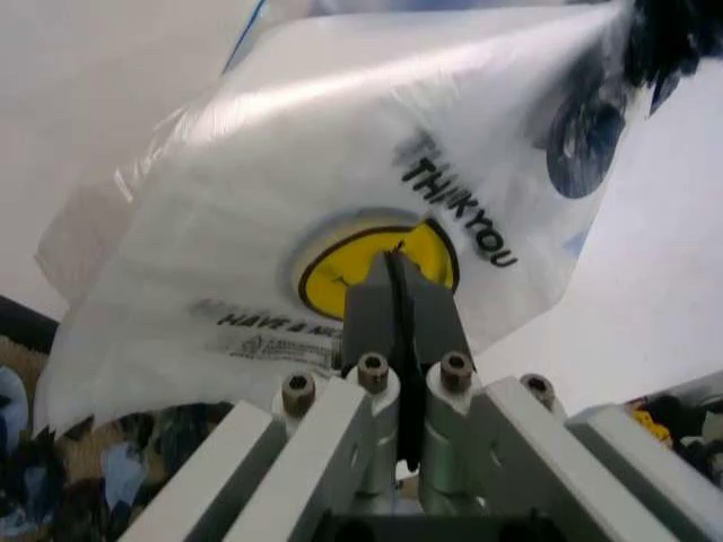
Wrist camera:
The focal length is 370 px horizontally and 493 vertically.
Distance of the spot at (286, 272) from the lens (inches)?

9.8 inches.

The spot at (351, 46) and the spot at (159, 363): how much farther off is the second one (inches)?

3.7 inches.

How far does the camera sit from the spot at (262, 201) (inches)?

7.8 inches.

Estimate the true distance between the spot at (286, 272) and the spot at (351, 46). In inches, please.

4.7 inches.

